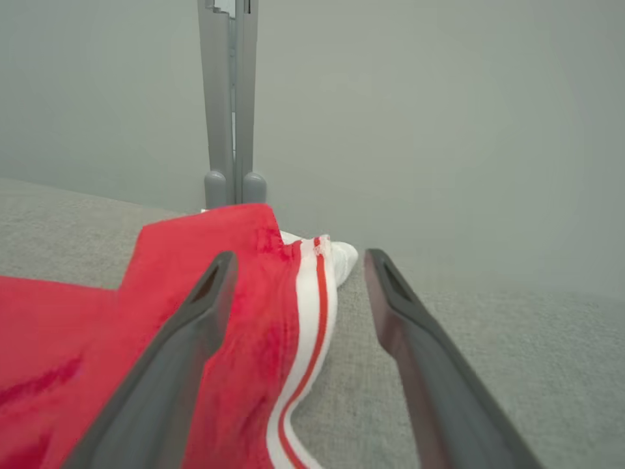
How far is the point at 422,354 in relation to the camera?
74mm

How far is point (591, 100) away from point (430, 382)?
0.490 m

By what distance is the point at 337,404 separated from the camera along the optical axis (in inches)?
6.22

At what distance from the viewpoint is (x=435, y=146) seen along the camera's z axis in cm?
44.4

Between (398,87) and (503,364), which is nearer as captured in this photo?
(503,364)

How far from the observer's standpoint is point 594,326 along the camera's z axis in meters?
0.246

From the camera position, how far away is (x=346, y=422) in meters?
0.151

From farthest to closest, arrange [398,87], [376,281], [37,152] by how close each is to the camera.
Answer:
[37,152]
[398,87]
[376,281]

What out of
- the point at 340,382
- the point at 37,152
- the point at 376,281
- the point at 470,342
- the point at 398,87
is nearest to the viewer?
the point at 376,281

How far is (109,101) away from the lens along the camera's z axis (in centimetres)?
44.8

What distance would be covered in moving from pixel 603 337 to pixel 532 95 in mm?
292

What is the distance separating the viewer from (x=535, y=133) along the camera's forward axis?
420mm

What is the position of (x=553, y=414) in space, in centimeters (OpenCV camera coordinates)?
(12.7, 9.5, 17.4)

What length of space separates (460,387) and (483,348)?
165 millimetres

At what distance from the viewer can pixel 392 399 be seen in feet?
0.540

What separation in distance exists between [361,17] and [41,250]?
390 mm

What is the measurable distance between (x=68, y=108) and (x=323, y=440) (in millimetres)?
569

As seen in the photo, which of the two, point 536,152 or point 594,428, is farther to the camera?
point 536,152

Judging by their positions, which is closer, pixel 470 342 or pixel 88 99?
pixel 470 342

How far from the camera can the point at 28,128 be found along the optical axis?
478 mm

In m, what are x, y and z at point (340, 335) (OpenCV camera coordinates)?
(0.017, 0.060, 0.193)

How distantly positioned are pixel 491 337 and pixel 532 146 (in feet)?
1.072

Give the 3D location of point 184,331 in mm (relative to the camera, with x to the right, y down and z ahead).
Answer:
(-31, 23, 75)
